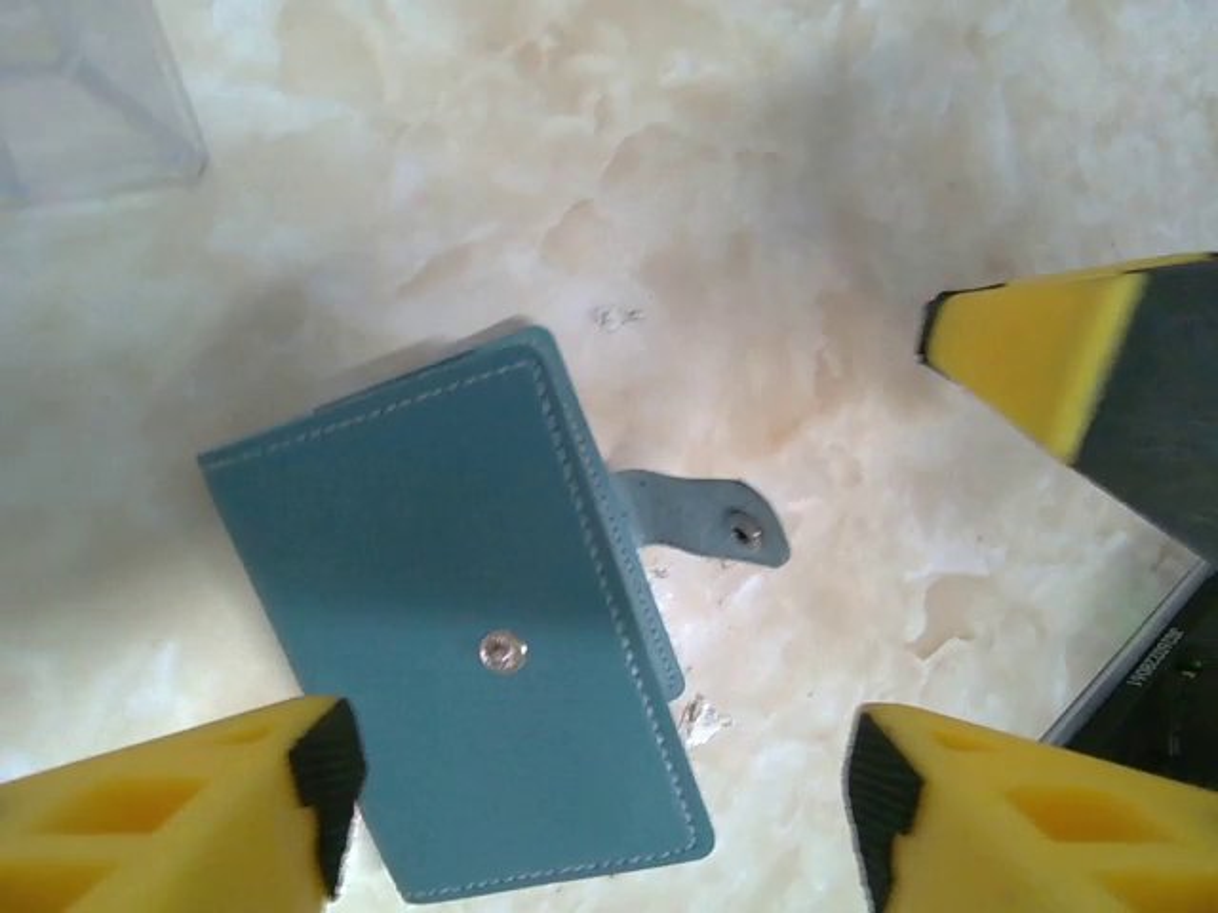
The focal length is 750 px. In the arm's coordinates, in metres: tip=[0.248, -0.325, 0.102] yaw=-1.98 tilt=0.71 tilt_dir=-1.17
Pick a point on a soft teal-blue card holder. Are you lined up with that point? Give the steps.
Soft teal-blue card holder: at (429, 514)
Where the gripper would land, going straight down: (462, 658)
Error right in the image ~ -0.007 m
Error up in the image ~ 0.026 m
Image right, in the arm's axes = (cos(yaw), sin(yaw)) = (cos(-1.98), sin(-1.98)) = (-0.398, -0.917)
Image up, in the arm's axes = (-sin(yaw), cos(yaw)) = (0.917, -0.398)
Move = error right * image right + error up * image up = -0.007 * (-0.398, -0.917) + 0.026 * (0.917, -0.398) = (0.027, -0.004) m
Goal = tip + move = (0.248, -0.325) + (0.027, -0.004) = (0.275, -0.329) m
Distance to move = sqrt(0.027**2 + (-0.004)**2) = 0.027 m
Lined up (within 0.02 m)? 0.027 >= 0.02, so no
